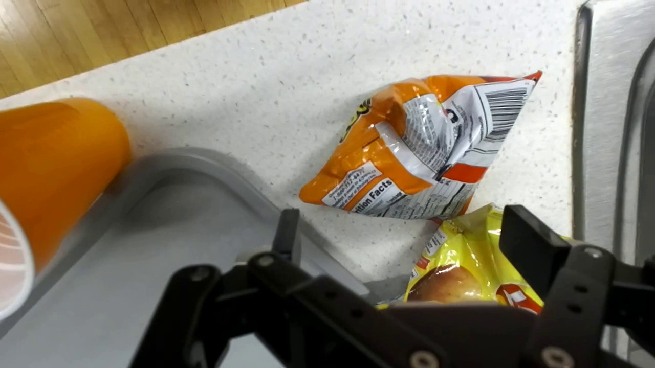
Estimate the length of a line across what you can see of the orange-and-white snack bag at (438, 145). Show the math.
Real size ~ 8.7 cm
Edges: (362, 103), (485, 172)
Size in pixels = sqrt((485 - 362)**2 + (172 - 103)**2) = 141 px
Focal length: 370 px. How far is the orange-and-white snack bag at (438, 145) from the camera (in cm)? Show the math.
Distance from the camera = focal length * real size / size in pixels = 370 * 8.7 / 141 = 22.8 cm
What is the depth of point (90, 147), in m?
0.210
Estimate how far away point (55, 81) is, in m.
0.242
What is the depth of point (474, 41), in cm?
22.5
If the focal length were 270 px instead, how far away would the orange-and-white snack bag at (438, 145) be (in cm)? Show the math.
Distance from the camera = focal length * real size / size in pixels = 270 * 8.7 / 141 = 16.7 cm
